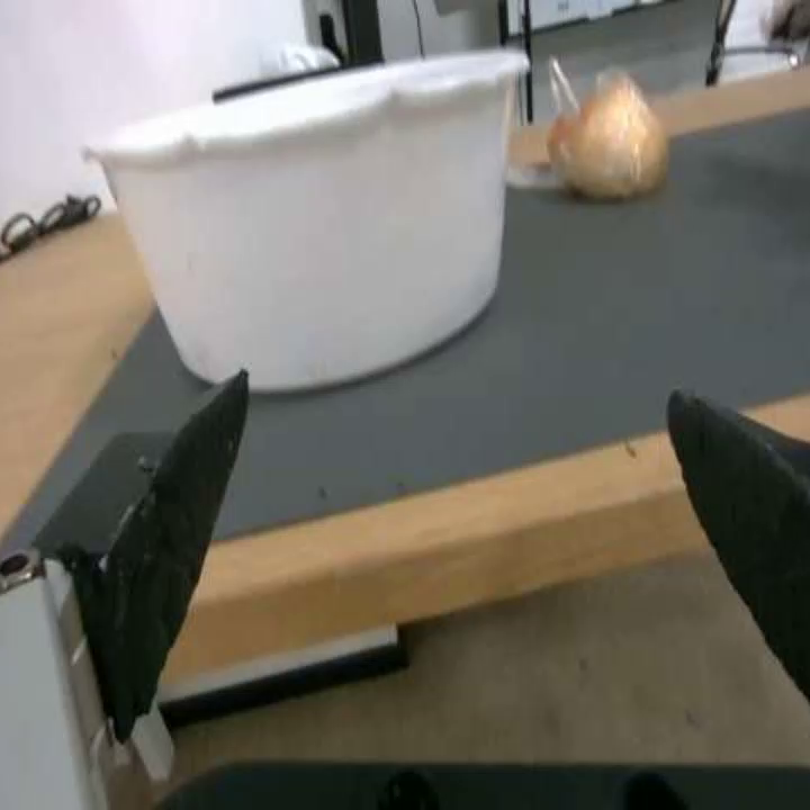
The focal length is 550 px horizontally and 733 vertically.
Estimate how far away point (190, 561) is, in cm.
10.0
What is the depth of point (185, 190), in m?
0.208
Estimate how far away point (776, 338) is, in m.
0.232
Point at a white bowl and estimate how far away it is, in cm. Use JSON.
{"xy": [314, 221], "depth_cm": 21.1}
